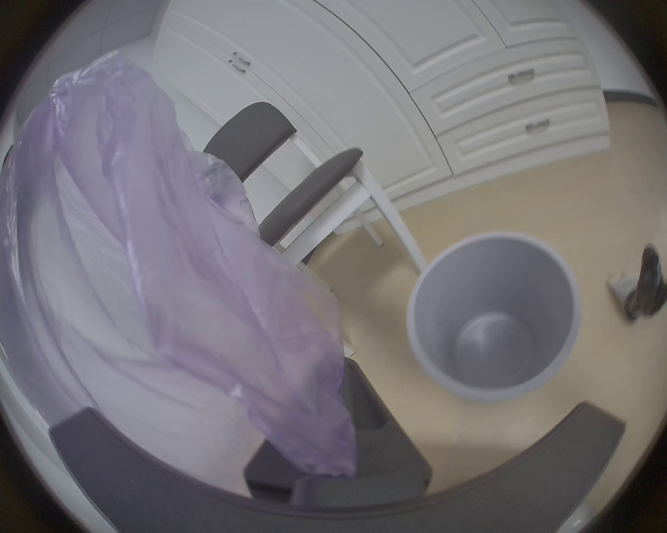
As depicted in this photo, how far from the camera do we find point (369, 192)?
1.107 feet

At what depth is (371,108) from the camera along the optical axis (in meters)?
0.529

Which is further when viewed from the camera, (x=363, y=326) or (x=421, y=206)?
(x=421, y=206)

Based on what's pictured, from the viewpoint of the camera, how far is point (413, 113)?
0.491 metres

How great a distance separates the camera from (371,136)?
0.621 metres

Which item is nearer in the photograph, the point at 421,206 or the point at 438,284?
the point at 438,284

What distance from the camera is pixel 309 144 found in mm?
739

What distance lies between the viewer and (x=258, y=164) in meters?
0.556

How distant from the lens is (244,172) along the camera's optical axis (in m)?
0.547

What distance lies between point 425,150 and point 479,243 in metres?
0.565

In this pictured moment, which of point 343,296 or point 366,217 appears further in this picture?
point 366,217

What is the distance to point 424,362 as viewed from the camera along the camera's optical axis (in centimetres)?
18.8

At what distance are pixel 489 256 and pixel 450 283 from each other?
0.083 meters

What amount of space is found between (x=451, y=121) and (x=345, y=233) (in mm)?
856

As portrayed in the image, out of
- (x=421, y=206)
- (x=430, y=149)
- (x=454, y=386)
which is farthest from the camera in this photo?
(x=421, y=206)

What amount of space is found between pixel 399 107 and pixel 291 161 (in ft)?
1.918

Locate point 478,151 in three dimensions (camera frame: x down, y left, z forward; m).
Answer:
(-0.438, -0.544, 0.490)

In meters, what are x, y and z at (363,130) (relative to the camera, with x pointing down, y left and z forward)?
(-0.550, -0.118, 0.612)

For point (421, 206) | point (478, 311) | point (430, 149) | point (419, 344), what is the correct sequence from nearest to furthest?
point (419, 344)
point (478, 311)
point (430, 149)
point (421, 206)

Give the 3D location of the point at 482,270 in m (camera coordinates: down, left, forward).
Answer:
(0.006, -0.262, 0.262)

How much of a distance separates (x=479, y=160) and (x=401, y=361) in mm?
774

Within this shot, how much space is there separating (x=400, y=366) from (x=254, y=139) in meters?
0.839

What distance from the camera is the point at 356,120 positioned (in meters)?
0.587
